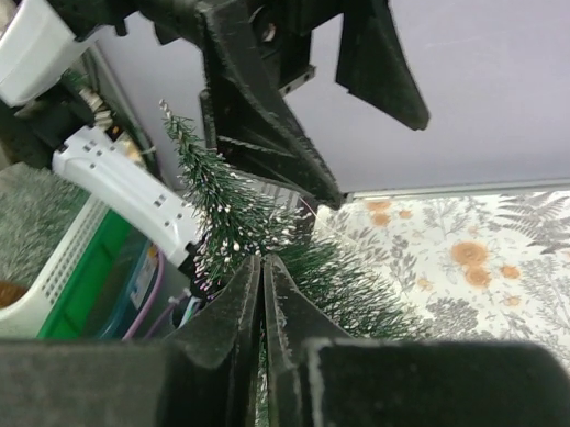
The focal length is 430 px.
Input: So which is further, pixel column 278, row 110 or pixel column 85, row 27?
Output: pixel column 85, row 27
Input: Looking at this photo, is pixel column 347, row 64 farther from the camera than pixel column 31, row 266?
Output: nope
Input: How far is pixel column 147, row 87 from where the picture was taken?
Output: 747mm
